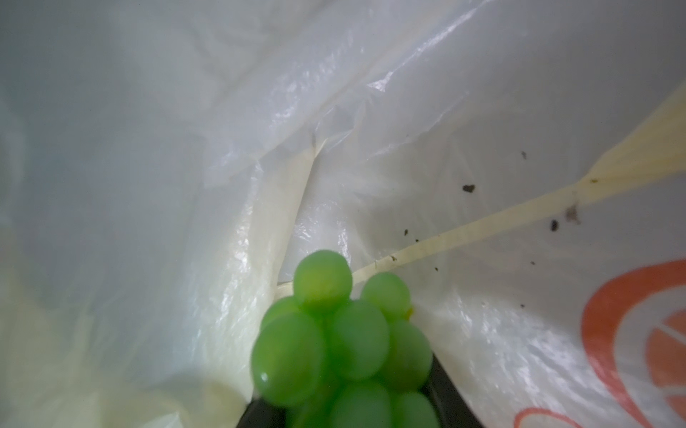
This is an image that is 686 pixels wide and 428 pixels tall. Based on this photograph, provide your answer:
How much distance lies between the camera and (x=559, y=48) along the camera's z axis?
137 mm

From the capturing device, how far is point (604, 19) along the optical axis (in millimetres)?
129

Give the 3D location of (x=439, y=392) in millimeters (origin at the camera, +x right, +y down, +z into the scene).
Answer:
(24, 48, 68)

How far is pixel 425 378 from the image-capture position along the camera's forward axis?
74mm

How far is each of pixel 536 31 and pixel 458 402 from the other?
0.183 meters

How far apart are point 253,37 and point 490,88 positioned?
21.0 cm

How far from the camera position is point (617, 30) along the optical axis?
128mm

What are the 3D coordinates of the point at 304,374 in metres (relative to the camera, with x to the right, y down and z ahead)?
(-0.013, 0.042, 0.065)

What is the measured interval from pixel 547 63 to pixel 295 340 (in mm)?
187

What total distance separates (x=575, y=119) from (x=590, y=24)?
48 millimetres

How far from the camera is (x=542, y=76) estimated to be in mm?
141

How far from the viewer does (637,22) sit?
0.124m

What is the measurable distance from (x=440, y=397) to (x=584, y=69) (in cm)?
17.4

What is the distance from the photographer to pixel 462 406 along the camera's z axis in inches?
2.51

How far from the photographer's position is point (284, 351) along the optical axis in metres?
0.064

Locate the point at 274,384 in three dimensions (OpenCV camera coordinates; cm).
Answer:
(-2.0, 4.2, 6.2)

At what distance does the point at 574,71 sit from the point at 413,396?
176mm

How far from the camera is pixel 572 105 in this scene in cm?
13.6
